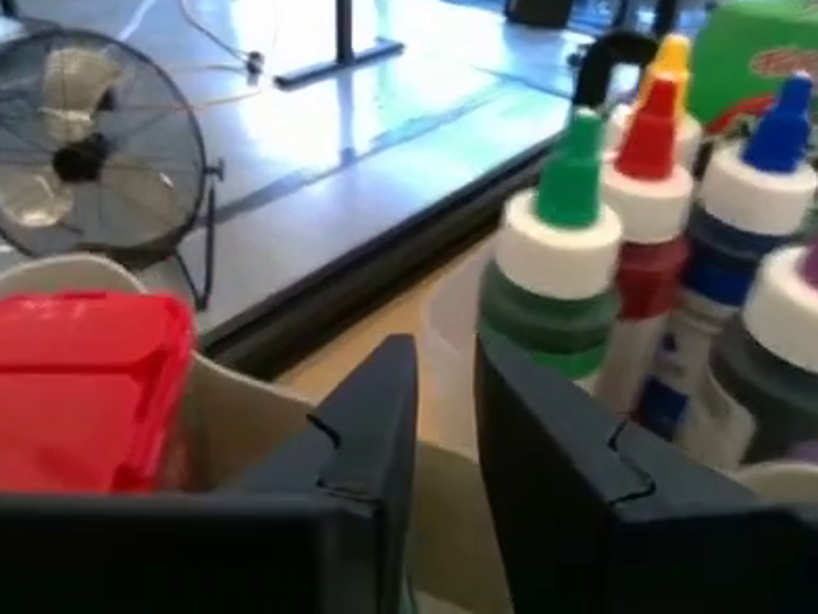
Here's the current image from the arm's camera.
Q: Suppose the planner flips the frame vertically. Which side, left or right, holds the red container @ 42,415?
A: left
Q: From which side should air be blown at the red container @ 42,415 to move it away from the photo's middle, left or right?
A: right
